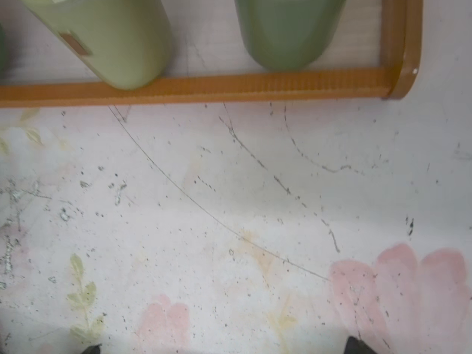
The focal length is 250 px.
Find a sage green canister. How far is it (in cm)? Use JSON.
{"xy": [289, 25], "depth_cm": 15.1}
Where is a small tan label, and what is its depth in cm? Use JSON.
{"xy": [67, 36], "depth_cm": 16.5}
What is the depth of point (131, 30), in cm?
17.3
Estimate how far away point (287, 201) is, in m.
0.222
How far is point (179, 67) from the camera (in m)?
0.241
